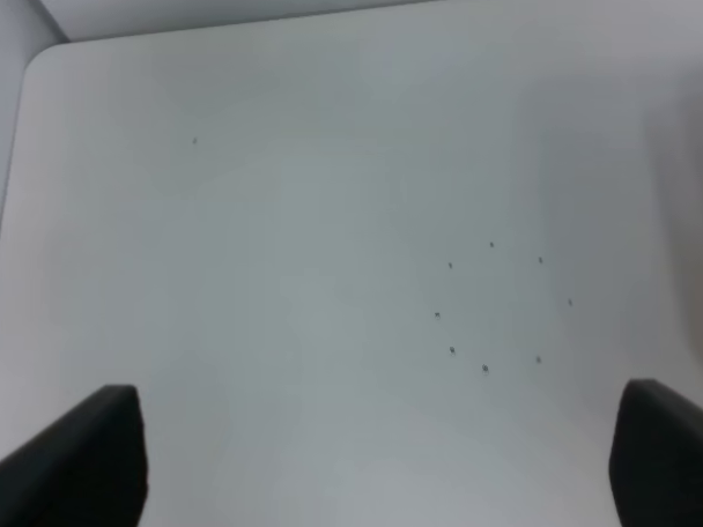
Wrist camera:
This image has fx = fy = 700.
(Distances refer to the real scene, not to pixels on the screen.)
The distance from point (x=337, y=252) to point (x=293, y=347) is 7 cm.
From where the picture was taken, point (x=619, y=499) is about 12 cm away.
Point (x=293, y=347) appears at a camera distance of 47 cm.
